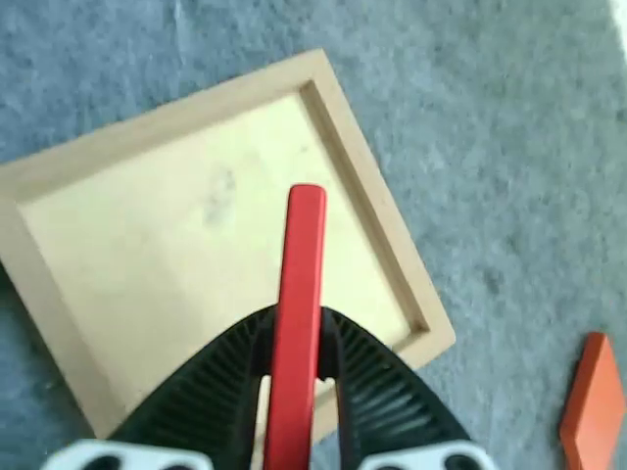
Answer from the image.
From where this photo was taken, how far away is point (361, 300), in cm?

about 16.6 centimetres

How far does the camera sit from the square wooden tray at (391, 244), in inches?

about 6.6 inches

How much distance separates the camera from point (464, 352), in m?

about 0.184 metres

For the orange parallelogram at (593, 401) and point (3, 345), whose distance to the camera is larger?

the orange parallelogram at (593, 401)

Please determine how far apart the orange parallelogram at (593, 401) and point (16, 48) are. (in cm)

about 25.8 centimetres

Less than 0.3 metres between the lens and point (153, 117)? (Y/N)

Y

